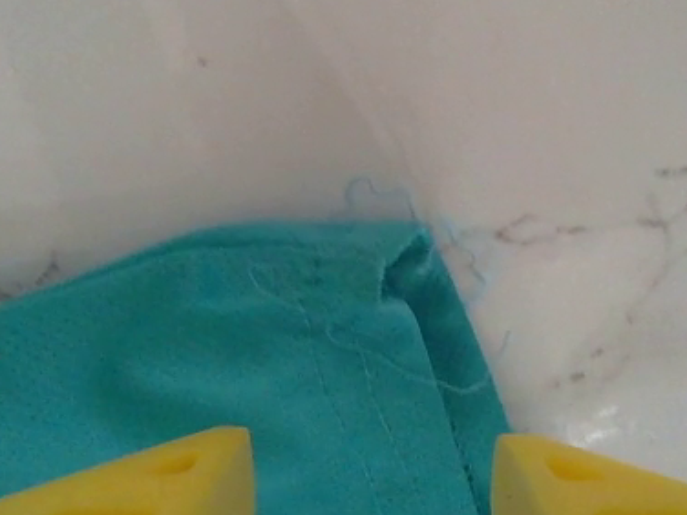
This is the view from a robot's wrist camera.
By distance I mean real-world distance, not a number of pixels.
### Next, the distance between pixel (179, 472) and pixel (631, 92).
About 0.091 m.

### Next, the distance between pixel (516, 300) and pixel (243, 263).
About 0.048 m.

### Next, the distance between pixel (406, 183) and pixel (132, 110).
About 0.047 m.

